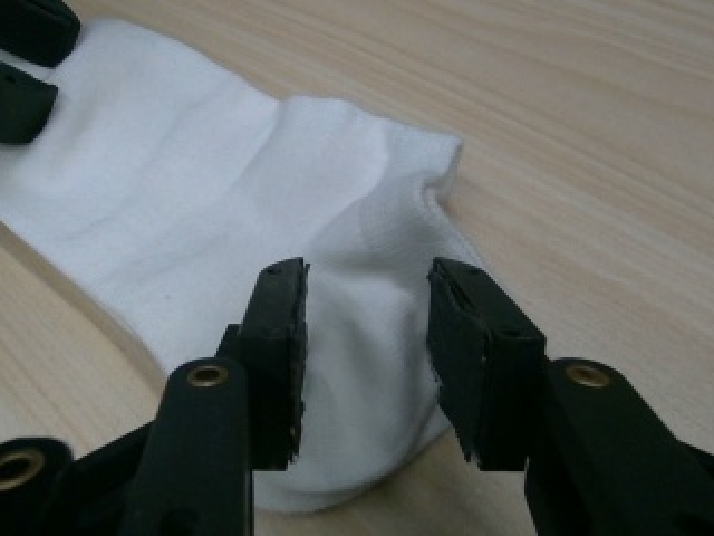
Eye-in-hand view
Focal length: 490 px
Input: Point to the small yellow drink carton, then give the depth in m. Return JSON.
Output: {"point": null, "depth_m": null}
Input: Give the depth of the sock at pixel (190, 202) relative to the camera. In m, please. Return JSON.
Output: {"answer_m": 0.127}
Input: Estimate the distance from the camera to the point at (3, 130). In m, please. Return JSON.
Output: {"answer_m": 0.132}
